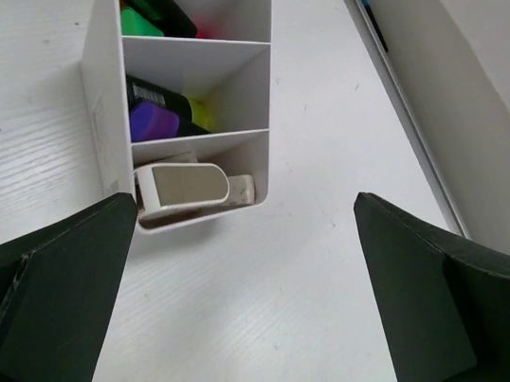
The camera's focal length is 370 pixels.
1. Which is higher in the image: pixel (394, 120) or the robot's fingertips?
pixel (394, 120)
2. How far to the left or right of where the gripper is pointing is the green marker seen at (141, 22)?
left 6.0 centimeters
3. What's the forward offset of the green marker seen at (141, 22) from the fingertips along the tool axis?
11.1 centimeters
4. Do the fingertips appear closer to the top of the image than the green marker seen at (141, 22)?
no
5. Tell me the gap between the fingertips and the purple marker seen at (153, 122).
8.6 centimeters
